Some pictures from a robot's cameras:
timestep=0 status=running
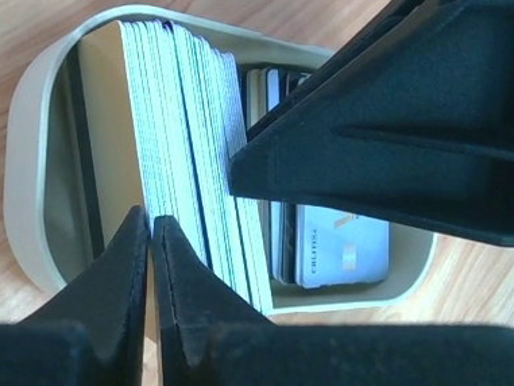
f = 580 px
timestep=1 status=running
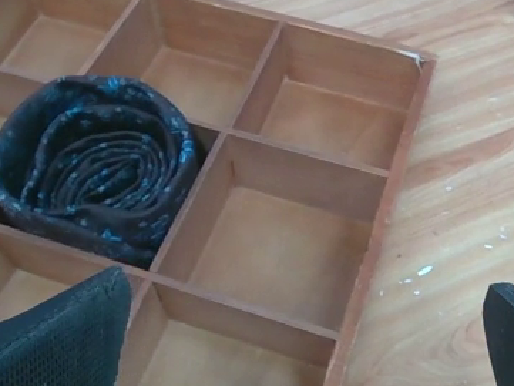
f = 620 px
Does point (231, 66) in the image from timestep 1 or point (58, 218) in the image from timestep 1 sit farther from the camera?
point (231, 66) in the image from timestep 1
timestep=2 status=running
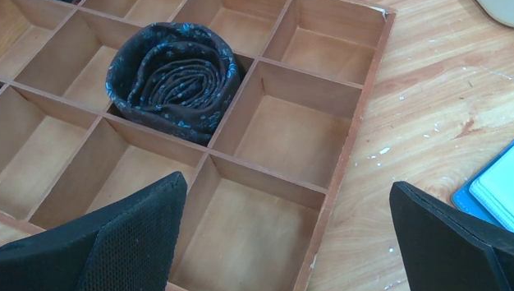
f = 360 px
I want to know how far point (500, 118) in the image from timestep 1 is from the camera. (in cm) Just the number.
36.3
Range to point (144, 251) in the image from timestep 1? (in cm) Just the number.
26.9
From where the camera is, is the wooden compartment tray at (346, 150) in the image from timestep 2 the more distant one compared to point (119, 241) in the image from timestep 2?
Yes
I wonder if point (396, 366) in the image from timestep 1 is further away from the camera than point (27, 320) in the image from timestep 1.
Yes
